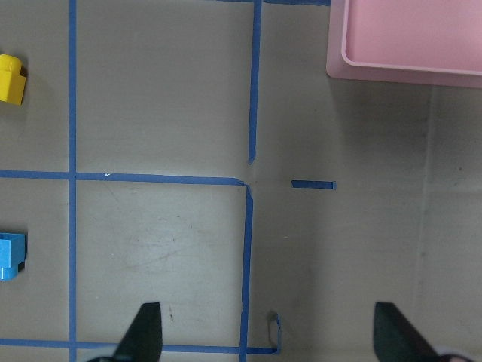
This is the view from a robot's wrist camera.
Say someone nudges the yellow block @ 12,82 straight toward the middle of the picture. Would it slide left or right?
A. right
B. left
=> A
Taking image rows numbered from the bottom, is the row of the yellow block @ 12,82 minus the row of the blue block @ 12,243 negative or positive?
A. positive
B. negative
=> A
